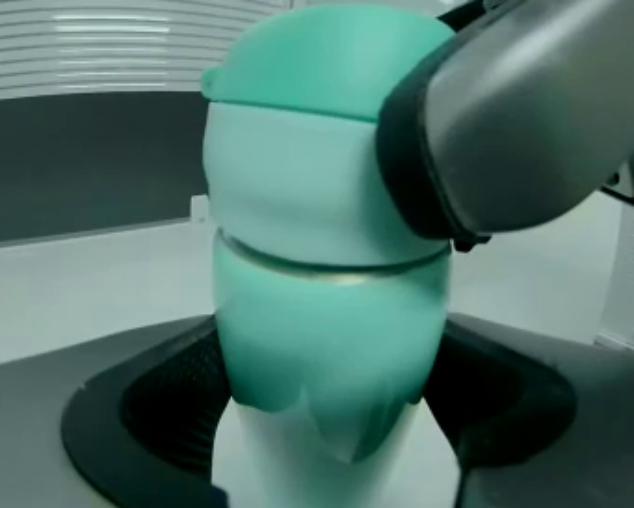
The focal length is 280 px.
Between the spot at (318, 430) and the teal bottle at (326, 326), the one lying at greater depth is the spot at (318, 430).
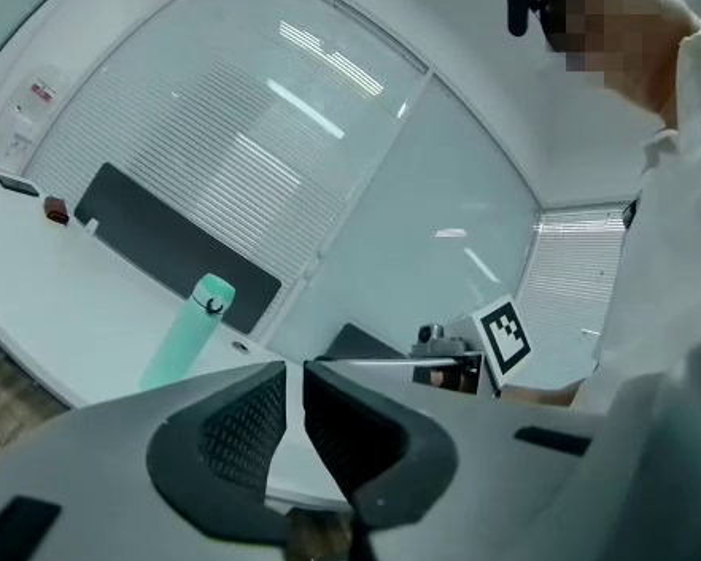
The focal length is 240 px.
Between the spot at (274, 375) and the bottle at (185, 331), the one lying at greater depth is the bottle at (185, 331).
